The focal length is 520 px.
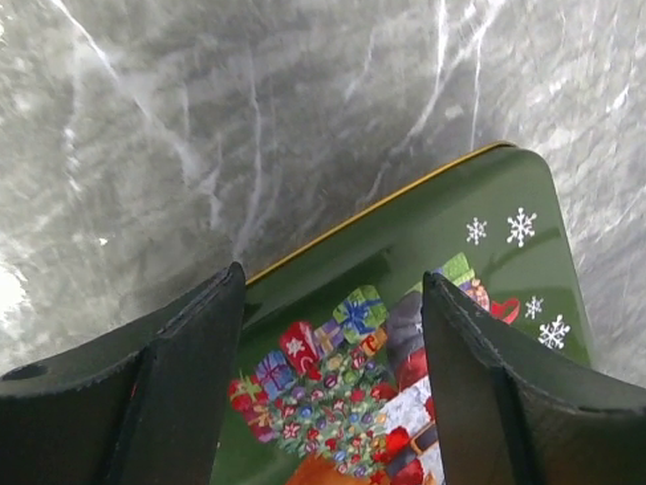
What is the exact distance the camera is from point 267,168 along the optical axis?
19.2 cm

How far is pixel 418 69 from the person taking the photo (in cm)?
20.1

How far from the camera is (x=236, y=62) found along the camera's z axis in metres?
0.17

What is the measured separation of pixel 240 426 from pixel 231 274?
0.183 feet

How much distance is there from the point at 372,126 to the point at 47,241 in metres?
0.12

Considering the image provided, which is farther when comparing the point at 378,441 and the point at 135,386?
the point at 378,441

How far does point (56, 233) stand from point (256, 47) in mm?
90

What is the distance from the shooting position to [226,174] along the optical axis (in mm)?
187

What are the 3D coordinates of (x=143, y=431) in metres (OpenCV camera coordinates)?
(-0.028, 0.029, 0.083)

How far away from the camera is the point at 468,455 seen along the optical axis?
0.09 m

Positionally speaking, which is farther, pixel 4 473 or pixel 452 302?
pixel 452 302

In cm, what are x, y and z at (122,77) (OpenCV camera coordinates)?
(-6.2, -5.1, 16.1)

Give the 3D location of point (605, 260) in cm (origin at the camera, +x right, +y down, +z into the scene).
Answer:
(16.8, 1.1, 29.9)

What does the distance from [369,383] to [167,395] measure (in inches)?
3.79

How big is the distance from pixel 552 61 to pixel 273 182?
140 millimetres

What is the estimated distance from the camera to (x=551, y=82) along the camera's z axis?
0.23 meters

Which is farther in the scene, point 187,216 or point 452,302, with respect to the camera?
point 187,216

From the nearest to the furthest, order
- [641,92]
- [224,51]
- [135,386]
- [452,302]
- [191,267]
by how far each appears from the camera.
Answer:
[135,386] < [452,302] < [224,51] < [191,267] < [641,92]

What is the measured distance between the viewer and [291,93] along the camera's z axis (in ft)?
0.61

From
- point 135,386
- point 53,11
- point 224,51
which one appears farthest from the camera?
point 224,51

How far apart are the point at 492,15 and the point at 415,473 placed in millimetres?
184

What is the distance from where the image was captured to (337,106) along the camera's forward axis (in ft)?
0.64

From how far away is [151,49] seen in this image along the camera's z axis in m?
0.16
